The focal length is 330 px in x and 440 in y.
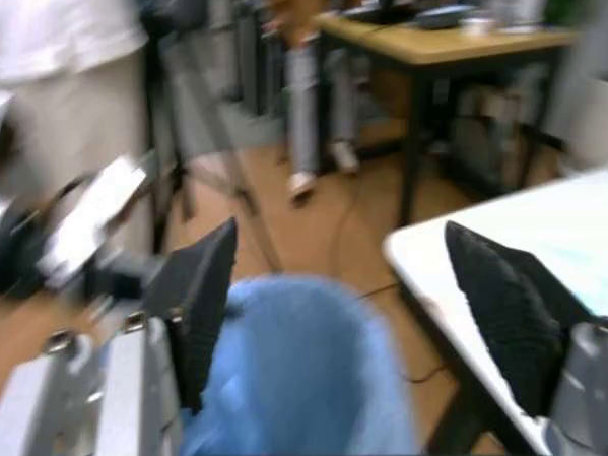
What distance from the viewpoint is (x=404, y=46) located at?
4.038ft

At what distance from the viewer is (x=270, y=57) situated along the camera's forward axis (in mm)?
2671

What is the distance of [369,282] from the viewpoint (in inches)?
59.22

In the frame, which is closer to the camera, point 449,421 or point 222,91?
point 449,421

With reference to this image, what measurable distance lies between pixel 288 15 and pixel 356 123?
662 mm

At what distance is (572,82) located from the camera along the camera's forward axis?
7.371ft

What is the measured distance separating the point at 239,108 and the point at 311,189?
1.441m

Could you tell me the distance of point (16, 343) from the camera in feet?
4.251

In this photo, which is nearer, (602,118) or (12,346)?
(12,346)

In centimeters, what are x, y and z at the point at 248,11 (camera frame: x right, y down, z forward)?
(-44.5, -129.8, 264.1)

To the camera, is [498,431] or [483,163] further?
[483,163]

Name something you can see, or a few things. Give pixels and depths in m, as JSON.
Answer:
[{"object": "blue bag", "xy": [299, 367], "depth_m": 0.309}]

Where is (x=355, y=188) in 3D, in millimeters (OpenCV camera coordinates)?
(333, -190, 2098)

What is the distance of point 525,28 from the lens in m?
1.339

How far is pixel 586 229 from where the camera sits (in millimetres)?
350

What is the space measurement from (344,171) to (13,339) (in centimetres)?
177.2

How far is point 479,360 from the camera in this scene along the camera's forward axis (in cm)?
24.6

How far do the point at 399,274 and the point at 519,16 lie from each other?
4.654 feet
